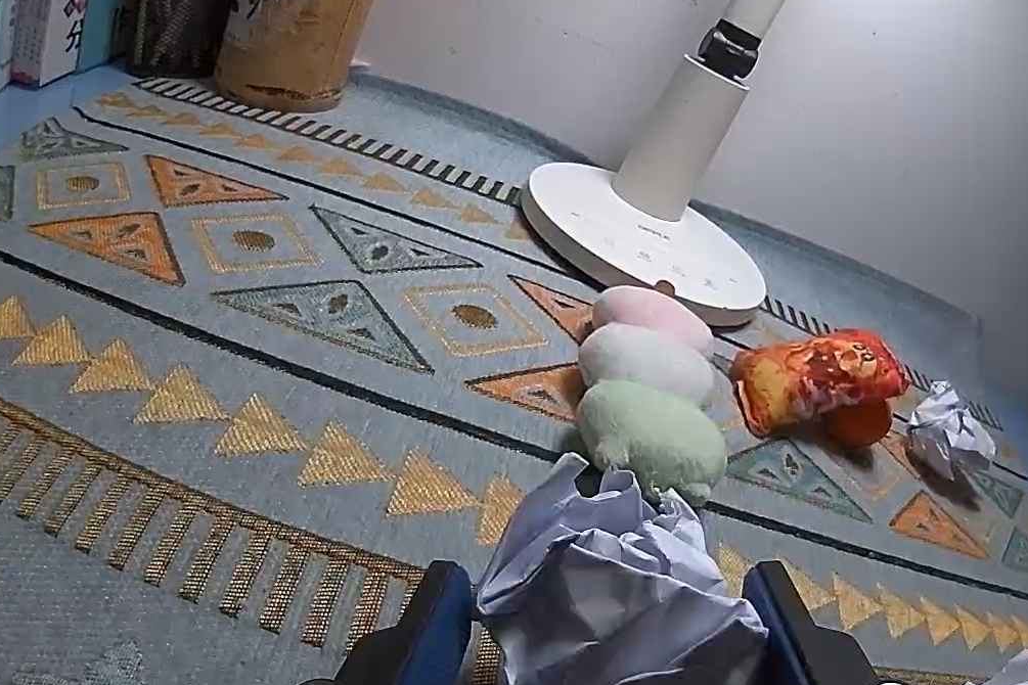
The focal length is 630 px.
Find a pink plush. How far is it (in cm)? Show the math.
Pixel: (628, 304)
Edge pixels: (598, 300), (710, 331)
Span in pixels = sqrt((710 - 598)**2 + (331 - 300)**2) = 116 px
Real span ~ 5.1 cm
Depth = focal length * real span / span in pixels = 630 * 5.1 / 116 = 27.7 cm
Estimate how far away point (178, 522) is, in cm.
13.0
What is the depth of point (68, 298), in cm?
15.5
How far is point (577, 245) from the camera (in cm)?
30.5
